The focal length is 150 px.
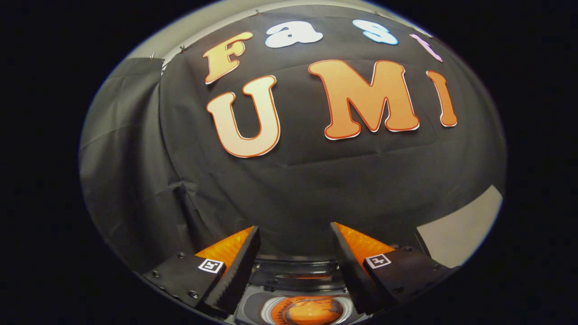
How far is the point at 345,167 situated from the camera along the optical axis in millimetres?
493

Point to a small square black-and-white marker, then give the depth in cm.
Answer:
(211, 265), 6.2 cm

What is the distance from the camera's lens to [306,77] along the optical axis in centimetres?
41.8

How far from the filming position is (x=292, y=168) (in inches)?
21.13

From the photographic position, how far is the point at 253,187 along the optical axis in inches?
24.11

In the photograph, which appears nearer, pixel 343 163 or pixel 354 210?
pixel 343 163

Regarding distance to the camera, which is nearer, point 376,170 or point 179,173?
point 376,170

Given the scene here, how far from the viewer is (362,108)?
41.2 cm

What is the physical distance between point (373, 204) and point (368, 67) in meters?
0.60

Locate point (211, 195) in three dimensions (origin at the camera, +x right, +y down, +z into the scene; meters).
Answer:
(-0.410, 0.157, 0.653)

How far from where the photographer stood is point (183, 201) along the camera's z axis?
56.0cm

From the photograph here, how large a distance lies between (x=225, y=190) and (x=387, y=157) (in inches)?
28.23

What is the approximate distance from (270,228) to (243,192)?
0.830ft

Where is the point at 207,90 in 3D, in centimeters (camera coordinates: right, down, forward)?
(-40.1, -41.3, 51.0)

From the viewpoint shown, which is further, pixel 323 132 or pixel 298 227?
pixel 298 227

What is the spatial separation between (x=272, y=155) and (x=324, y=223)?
0.39m

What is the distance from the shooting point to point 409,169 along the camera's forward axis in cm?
44.2

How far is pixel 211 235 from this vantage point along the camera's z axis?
0.65m

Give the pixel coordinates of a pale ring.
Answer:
[267,311]
